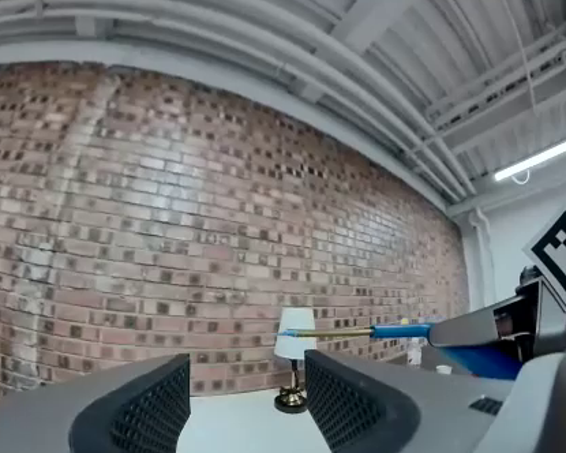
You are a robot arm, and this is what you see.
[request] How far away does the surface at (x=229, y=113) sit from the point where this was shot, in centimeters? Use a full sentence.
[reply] Seen from the camera, the surface at (x=229, y=113) lies at a depth of 112 centimeters.
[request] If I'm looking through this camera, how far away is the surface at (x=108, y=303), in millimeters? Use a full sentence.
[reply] The distance from the camera to the surface at (x=108, y=303) is 531 millimeters.
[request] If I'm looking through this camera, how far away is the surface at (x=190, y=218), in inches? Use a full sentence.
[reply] Relative to the camera, the surface at (x=190, y=218) sits at a depth of 32 inches.
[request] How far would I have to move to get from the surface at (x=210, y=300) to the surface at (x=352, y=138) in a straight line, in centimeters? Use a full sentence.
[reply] Measured point to point, the surface at (x=210, y=300) and the surface at (x=352, y=138) are 181 centimeters apart.
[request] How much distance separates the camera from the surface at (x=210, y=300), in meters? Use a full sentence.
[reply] From the viewpoint of this photo, the surface at (x=210, y=300) is 0.75 meters away.
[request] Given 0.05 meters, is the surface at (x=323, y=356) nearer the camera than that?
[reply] No.
